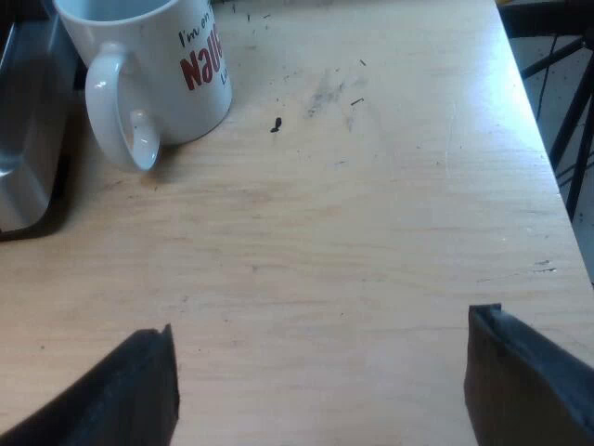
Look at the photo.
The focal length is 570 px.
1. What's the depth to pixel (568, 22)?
Somewhere near 135.3 centimetres.
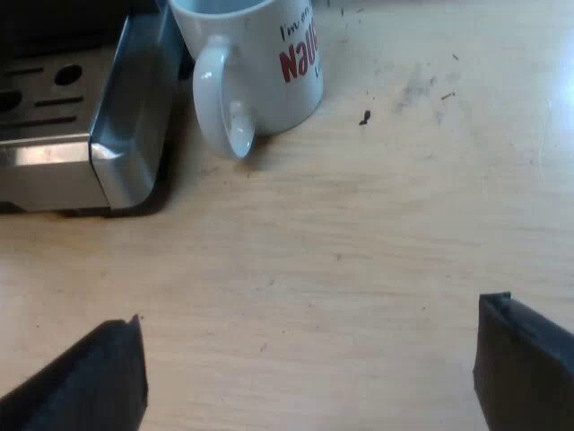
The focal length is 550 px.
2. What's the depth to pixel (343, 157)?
Somewhere near 35.2 centimetres.
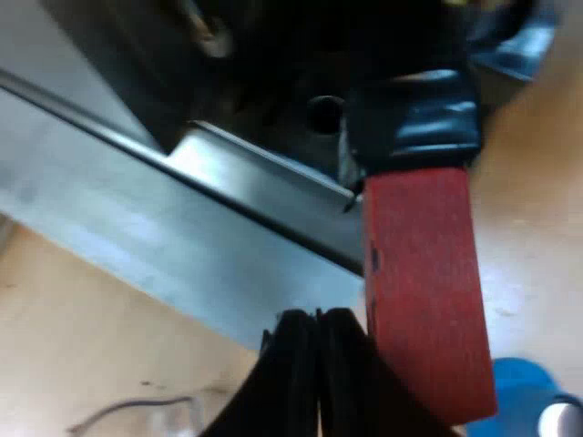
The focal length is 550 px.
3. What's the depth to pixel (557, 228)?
Somewhere near 29.4 centimetres.
